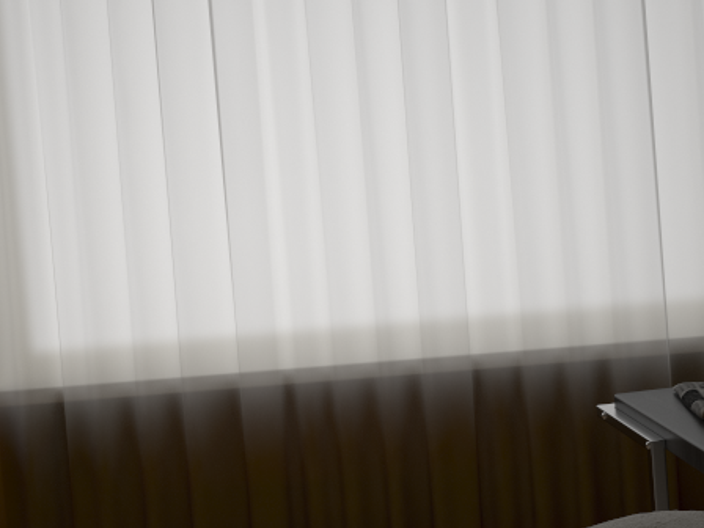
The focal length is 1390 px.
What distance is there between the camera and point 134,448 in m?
3.32

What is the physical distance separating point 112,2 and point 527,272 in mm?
1143

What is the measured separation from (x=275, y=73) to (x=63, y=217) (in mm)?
603

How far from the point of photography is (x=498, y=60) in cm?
321

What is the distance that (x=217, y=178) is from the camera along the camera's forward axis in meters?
3.25

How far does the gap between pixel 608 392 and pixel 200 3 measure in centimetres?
132

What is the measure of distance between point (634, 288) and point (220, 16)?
1144mm

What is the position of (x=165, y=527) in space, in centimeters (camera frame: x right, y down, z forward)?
(-44, 62, 332)

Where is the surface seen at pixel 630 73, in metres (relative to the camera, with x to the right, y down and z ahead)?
(0.64, -0.44, 3.20)

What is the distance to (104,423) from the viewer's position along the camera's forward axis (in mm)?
3273

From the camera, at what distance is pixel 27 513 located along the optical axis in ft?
10.8

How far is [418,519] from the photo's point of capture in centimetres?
336

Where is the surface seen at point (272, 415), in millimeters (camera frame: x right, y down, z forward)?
(-188, 354, 3281)

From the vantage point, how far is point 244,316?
128 inches

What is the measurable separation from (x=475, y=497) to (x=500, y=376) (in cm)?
29

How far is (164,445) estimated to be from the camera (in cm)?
331

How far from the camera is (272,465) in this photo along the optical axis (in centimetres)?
329

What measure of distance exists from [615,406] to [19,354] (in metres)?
1.40
